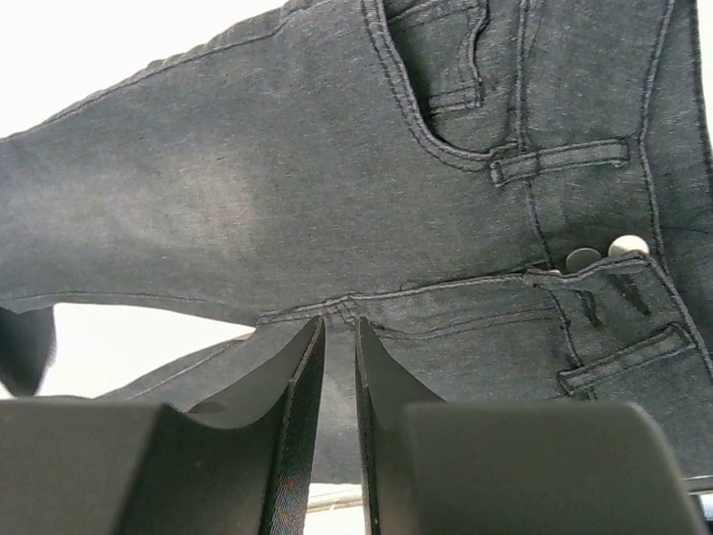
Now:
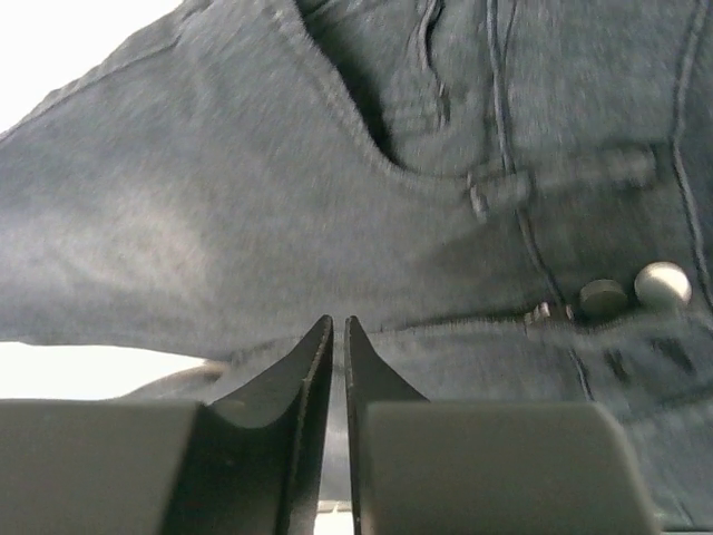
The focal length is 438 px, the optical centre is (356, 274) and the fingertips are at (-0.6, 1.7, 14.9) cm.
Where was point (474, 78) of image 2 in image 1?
[504, 75]
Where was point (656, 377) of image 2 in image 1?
[623, 324]
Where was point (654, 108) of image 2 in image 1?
[627, 110]
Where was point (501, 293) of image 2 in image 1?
[504, 254]
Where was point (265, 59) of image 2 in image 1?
[350, 48]
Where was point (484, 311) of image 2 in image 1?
[488, 270]
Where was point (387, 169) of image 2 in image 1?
[428, 143]
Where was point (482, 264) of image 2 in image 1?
[492, 229]
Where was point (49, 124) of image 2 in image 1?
[144, 88]
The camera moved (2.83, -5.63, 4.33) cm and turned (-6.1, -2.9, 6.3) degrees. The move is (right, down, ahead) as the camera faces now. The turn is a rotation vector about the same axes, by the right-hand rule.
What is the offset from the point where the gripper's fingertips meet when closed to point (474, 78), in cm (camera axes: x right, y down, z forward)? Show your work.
In image 1: (504, 75)
Lens distortion: small
Without the rotation = (504, 75) rotated by (6.1, 2.9, -6.3) degrees = (511, -7)
Shift in y = -7 - 78 = -85 px
Pixels from centre = -7 - 274 = -281 px
Depth = (focal length * move down - pixels from centre * move ahead) / shift = (438 * (-5.63) - (-281) * 4.33) / (-85) = (-2465.94 - (-1216.73)) / (-85) = -1249.21 / (-85) = 14.7 cm
Right of the camera = (x - centre x) * depth / focal length = (474 - 356) * 14.7 / 438 = 4.0 cm
Down from the camera = (y - centre y) * depth / focal length = (78 - 274) * 14.7 / 438 = -6.6 cm
From the fingertips = (right, down, depth) - fingertips = (4.0, -6.6, 14.7) - (-0.6, 1.7, 14.9) = (4.6, -8.3, -0.2) cm
Between the fingers? no
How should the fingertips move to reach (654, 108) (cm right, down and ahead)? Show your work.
In image 1: (627, 110)
Lens distortion: small
Without the rotation = (627, 110) rotated by (6.1, 2.9, -6.3) degrees = (650, 14)
Shift in y = 14 - 108 = -94 px
Pixels from centre = 14 - 274 = -260 px
Depth = (focal length * move down - pixels from centre * move ahead) / shift = (438 * (-5.63) - (-260) * 4.33) / (-94) = (-2465.94 - (-1125.8)) / (-94) = -1340.14 / (-94) = 14.3 cm
Right of the camera ~ 9.9 cm
Down from the camera ~ -5.5 cm
From the fingertips = (right, down, depth) - fingertips = (9.9, -5.5, 14.3) - (-0.6, 1.7, 14.9) = (10.5, -7.2, -0.6) cm
Between the fingers? no
